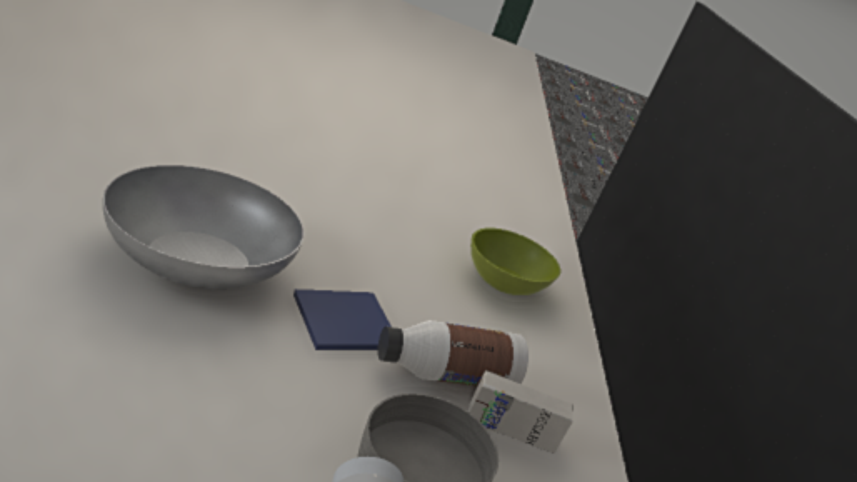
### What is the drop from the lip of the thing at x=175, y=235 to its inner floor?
1.9 inches

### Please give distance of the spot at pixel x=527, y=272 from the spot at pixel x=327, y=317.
11.4 inches

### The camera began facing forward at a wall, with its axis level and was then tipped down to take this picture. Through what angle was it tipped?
27 deg

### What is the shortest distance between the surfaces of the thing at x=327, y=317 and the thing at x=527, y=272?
5.3 inches

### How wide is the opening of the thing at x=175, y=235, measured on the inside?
6.5 inches

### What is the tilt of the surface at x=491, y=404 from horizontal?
90 deg

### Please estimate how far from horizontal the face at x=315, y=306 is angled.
0 deg

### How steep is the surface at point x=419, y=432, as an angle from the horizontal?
0 deg

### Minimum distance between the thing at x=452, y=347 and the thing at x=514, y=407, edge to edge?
0.4 inches

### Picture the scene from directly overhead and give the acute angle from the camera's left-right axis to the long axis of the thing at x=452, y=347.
11 deg

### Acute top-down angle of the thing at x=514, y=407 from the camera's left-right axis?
11 deg

